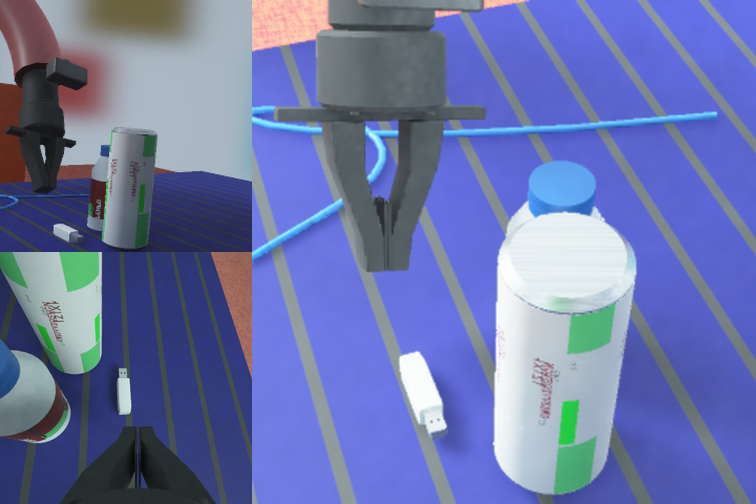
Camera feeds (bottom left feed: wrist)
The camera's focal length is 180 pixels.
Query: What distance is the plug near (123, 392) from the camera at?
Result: 17.8 cm
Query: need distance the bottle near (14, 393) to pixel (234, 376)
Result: 22.6 cm
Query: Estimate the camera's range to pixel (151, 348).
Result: 21.7 cm
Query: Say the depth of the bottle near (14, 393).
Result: 9.0 cm
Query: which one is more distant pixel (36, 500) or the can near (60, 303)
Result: pixel (36, 500)
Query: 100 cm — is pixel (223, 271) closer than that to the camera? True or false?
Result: false
